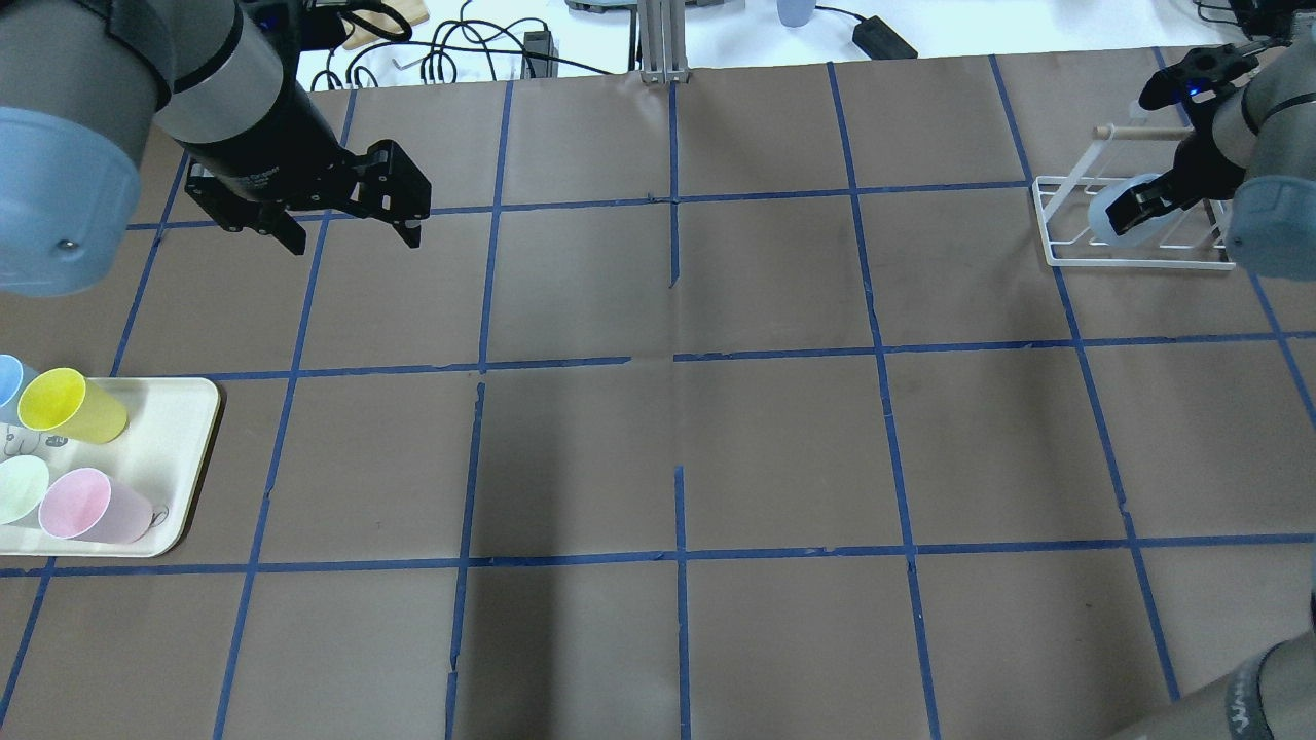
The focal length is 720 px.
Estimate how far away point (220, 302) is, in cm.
95.2
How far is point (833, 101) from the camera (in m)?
1.037
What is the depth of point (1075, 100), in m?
1.005
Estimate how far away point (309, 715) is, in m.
0.741
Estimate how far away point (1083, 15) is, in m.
1.184
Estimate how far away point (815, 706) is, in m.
0.715
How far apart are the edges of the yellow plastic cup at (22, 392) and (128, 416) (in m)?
0.104
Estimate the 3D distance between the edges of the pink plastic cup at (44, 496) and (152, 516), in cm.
10.2
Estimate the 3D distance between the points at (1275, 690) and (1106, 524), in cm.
53.2
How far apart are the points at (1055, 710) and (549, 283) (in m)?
0.736
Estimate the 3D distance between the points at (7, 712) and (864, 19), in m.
1.462
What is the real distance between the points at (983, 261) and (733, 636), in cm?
55.6
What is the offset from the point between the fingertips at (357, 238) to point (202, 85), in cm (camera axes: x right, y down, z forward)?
1.1, -3.8, -20.8
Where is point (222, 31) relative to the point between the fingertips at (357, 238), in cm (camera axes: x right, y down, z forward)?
2.4, -6.3, -21.3
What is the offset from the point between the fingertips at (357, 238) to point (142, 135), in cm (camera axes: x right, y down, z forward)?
2.3, 0.5, -26.5
